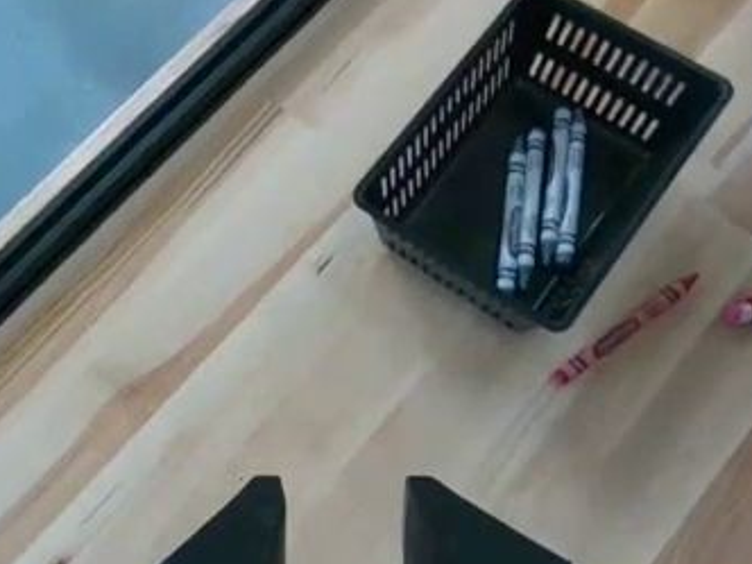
(1) If the red crayon at 669,297 were reflected across the gripper in the camera view, which side of the gripper would it end up on, right or left?
(1) right
(2) left
Solution: 2
(2) In this photo, which edge of the grey crayon at 578,123 faces toward the pink crayon at 744,313: right or left?
(1) left
(2) right
Solution: 2
(3) On a round trip from its current spot to the pink crayon at 744,313 and back, does the gripper's return leg head left in the camera view?
(1) yes
(2) no
Solution: 1
